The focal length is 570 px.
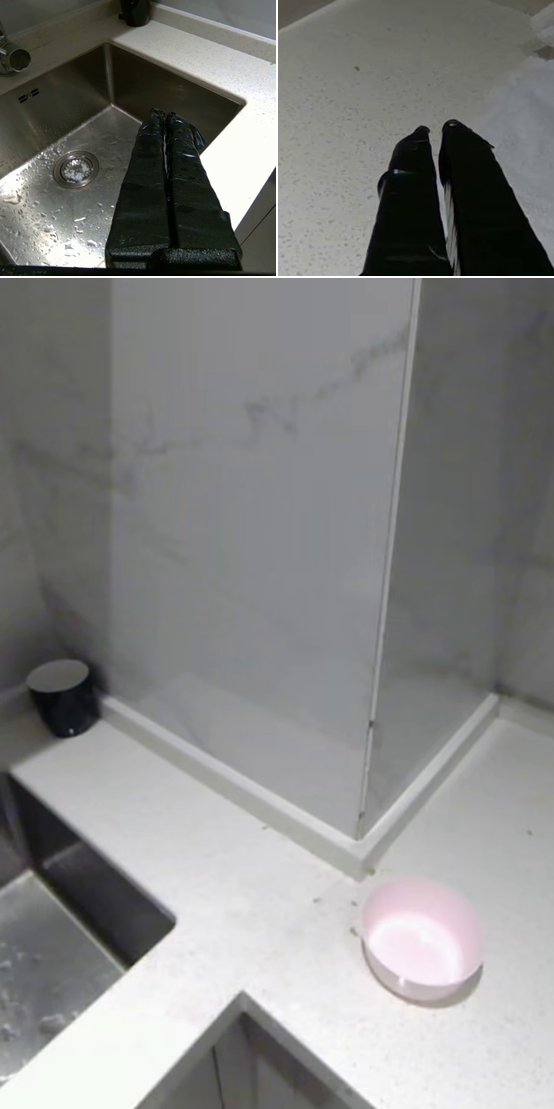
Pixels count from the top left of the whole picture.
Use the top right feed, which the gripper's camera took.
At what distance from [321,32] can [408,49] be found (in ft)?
0.350

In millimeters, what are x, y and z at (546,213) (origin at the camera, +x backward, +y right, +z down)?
(-428, 98, 58)

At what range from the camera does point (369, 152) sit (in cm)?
48.7

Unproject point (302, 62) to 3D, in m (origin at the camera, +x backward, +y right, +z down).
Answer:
(-0.600, -0.123, -0.079)

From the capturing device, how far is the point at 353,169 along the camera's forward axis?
0.471 metres

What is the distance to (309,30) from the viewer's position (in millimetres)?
653

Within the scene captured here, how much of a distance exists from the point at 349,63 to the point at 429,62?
3.34 inches

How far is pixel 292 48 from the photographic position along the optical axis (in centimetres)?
62.2

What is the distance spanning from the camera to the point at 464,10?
68.8 cm

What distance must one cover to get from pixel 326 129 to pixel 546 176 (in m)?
0.199

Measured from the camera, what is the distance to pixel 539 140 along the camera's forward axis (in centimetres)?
49.5

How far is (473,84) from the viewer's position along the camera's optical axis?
0.566 meters

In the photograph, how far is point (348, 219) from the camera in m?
0.426

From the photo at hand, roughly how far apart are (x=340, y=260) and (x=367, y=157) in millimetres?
112

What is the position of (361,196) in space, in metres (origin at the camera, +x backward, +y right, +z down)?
(-0.446, -0.045, 0.047)

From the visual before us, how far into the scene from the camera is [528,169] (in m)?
0.467
